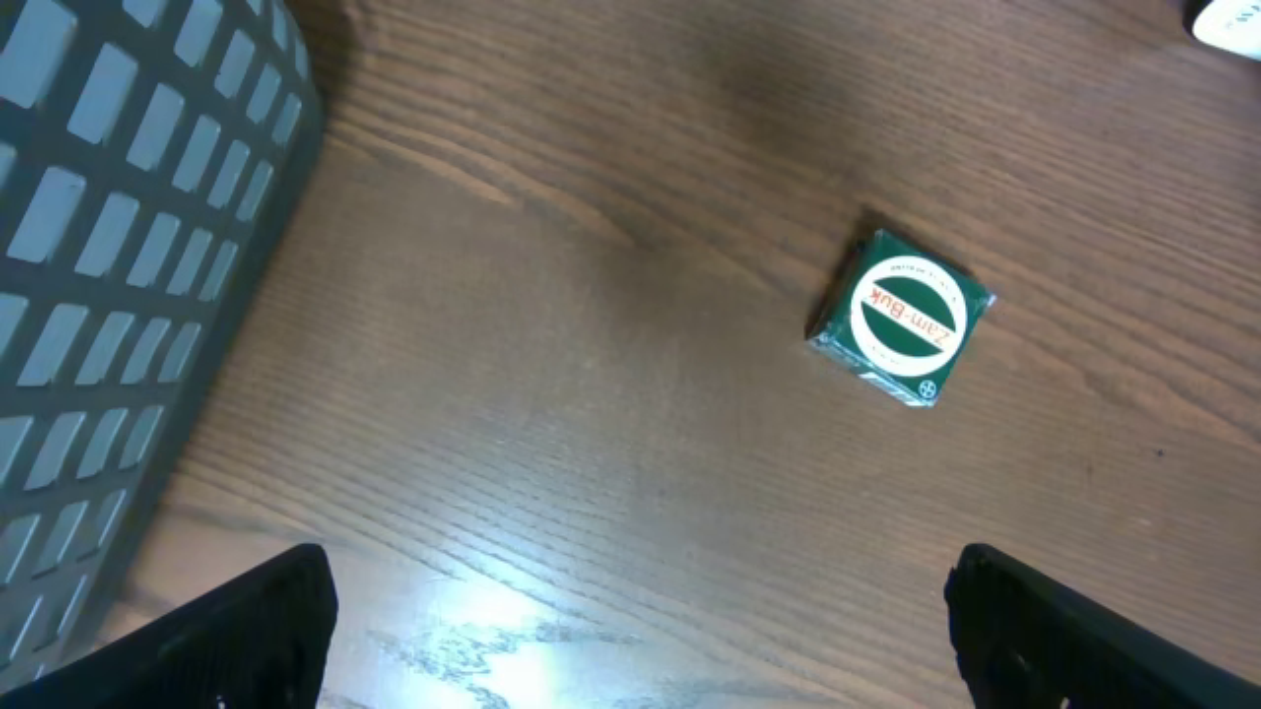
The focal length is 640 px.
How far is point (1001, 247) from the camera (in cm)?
33.0
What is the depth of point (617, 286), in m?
0.322
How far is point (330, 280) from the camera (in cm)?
31.7
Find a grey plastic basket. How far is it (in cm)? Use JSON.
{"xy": [164, 117], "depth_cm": 19.8}
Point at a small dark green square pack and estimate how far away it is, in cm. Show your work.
Position in the image: (909, 308)
Edge pixels: (838, 283), (958, 352)
Size in the image = √((958 - 838)² + (352 - 283)²) = 138 px
True size ≈ 6.4 cm
Distance from the camera = focal length · true size / size in the image = 640 · 6.4 / 138 = 29.7 cm
